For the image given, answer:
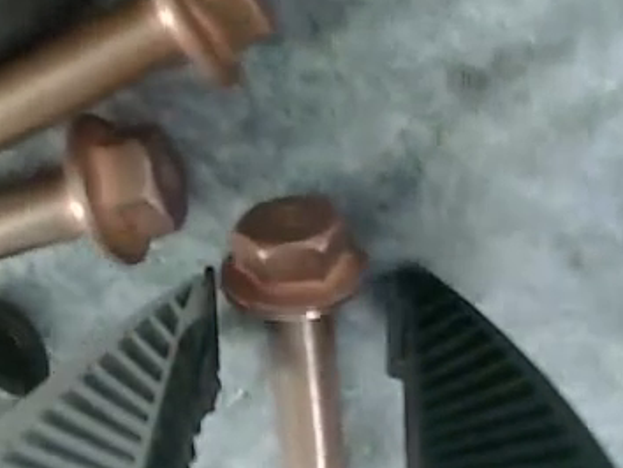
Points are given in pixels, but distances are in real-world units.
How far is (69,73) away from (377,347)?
2.58 inches

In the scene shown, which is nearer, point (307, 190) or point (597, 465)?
point (597, 465)

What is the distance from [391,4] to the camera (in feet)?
0.35

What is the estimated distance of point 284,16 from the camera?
10.8 centimetres

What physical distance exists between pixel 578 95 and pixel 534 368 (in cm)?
3.9

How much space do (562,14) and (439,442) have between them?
5.9 centimetres

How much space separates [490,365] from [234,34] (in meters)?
0.05

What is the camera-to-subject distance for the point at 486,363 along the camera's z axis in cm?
10.5

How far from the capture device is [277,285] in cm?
11.2

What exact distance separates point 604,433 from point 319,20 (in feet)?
0.28

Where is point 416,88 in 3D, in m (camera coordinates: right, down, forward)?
(0.015, -0.021, 0.112)

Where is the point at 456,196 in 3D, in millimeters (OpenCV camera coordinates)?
(22, -6, 119)

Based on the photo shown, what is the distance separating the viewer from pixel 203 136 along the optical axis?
11.6 centimetres

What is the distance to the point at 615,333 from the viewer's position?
5.05 inches

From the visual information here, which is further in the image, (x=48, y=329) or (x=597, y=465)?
(x=48, y=329)

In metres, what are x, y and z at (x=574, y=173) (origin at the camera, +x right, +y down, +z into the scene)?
(0.038, -0.009, 0.116)

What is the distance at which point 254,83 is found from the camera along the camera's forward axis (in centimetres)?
11.3

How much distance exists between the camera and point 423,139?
0.12 metres

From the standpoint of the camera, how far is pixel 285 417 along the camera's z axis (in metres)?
0.13

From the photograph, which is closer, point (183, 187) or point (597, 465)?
point (597, 465)
